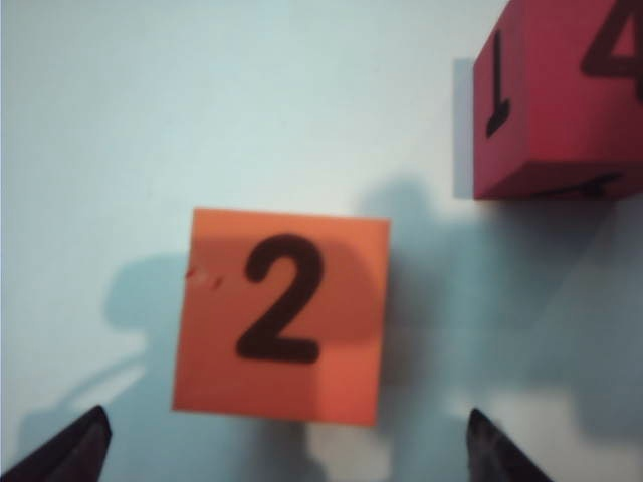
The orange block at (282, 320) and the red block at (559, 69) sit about 0.09 m from each other.
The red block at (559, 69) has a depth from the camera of 0.12 m.
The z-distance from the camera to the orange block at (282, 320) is 0.11 m.
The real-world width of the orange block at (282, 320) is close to 0.05 m.
